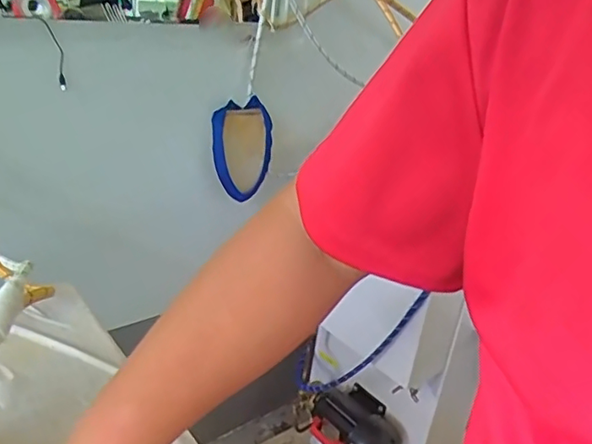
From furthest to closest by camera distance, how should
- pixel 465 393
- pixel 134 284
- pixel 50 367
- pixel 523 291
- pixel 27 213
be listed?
pixel 134 284, pixel 465 393, pixel 27 213, pixel 50 367, pixel 523 291

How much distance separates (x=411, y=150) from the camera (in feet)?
1.016

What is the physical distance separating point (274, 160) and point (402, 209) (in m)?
1.022

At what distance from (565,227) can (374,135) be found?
0.119 m

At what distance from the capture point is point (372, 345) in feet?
4.121

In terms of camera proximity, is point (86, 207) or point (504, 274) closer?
point (504, 274)

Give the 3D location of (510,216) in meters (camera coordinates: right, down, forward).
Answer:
(0.092, -0.002, 0.257)

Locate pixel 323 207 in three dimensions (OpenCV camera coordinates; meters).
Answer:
(0.017, -0.009, 0.357)

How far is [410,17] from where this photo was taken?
1.227m

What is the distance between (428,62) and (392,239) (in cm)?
10.7

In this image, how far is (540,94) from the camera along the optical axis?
0.799ft

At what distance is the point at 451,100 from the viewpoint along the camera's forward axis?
286 millimetres

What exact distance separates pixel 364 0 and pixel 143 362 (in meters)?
1.189

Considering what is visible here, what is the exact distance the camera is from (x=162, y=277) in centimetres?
168.3

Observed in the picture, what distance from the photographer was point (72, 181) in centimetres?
123.4

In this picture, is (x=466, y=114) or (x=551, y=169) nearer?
(x=551, y=169)

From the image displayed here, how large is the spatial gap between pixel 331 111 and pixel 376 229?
1.135 meters

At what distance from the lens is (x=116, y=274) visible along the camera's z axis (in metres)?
1.540

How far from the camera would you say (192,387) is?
0.379m

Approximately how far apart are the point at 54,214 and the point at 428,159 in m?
1.142

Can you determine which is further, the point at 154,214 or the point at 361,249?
the point at 154,214

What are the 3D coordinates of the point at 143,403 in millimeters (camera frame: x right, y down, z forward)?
(-95, 114, 363)

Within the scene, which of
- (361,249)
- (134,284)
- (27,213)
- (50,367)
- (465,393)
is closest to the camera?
(361,249)
